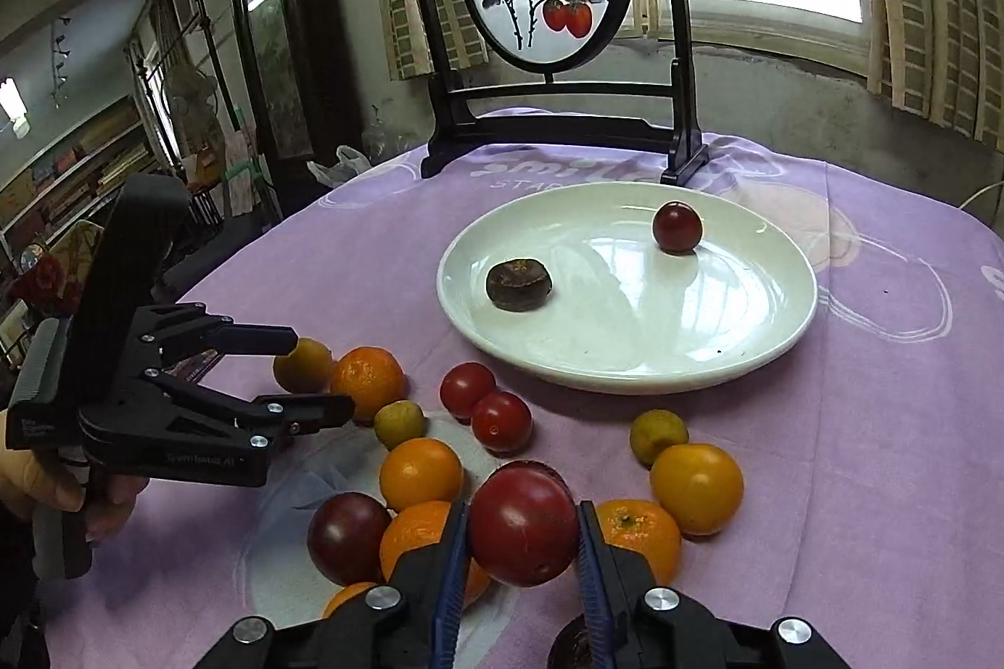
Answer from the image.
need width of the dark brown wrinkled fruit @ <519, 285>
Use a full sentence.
In reality, the dark brown wrinkled fruit @ <519, 285> is 4.2 cm wide.

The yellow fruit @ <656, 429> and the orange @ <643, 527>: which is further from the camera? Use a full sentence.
In this photo, of the yellow fruit @ <656, 429> and the orange @ <643, 527>, the more distant one is the yellow fruit.

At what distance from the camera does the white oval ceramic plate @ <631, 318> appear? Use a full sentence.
The white oval ceramic plate @ <631, 318> is at a depth of 27.3 cm.

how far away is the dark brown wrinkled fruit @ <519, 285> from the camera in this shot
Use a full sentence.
From where the picture was taken, the dark brown wrinkled fruit @ <519, 285> is about 27.6 cm away.

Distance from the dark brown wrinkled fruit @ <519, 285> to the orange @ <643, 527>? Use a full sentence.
The distance separating the orange @ <643, 527> and the dark brown wrinkled fruit @ <519, 285> is roughly 17.7 cm.

